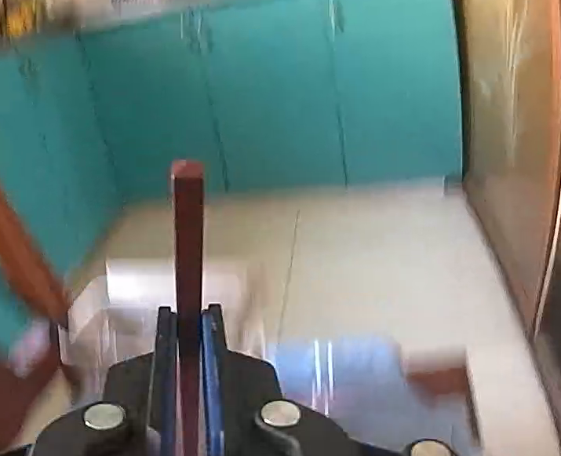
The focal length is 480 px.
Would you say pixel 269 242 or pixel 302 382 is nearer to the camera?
pixel 302 382

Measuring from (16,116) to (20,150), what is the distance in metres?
0.095

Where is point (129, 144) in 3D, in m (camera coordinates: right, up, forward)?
(-0.530, 0.295, 1.637)

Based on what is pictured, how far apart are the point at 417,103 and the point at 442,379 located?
1221 millimetres

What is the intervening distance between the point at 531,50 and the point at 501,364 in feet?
2.177

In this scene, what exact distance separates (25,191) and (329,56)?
0.991 m

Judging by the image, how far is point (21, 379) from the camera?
14.40 inches

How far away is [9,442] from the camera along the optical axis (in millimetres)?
333

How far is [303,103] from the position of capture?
1.521 meters

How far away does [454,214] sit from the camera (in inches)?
59.64

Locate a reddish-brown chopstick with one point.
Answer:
(187, 286)

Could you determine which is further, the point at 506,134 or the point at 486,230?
the point at 486,230

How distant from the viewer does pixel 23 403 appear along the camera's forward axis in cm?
35.9

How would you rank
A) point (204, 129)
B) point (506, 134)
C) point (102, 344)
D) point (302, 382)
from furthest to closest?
1. point (204, 129)
2. point (506, 134)
3. point (302, 382)
4. point (102, 344)

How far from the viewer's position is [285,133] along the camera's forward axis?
5.178ft

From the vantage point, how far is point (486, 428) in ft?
2.736

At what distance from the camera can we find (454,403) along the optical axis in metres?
0.391

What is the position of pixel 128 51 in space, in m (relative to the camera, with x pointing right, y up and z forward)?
(-0.492, 0.588, 1.470)
